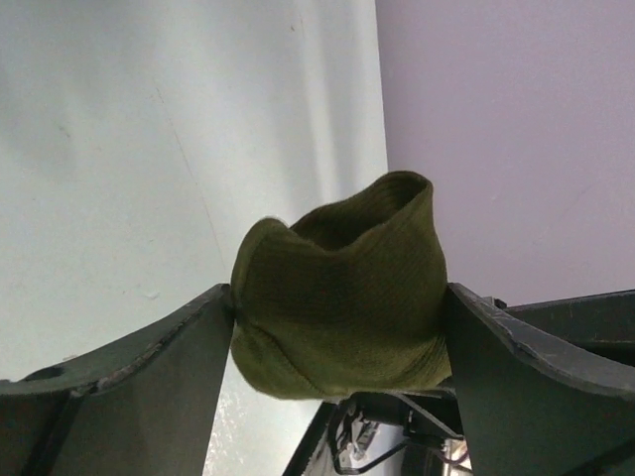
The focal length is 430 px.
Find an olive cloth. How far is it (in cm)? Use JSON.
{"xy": [338, 277], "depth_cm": 12.0}
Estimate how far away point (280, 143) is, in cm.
37.6
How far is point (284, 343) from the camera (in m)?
0.133
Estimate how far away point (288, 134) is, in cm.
38.8
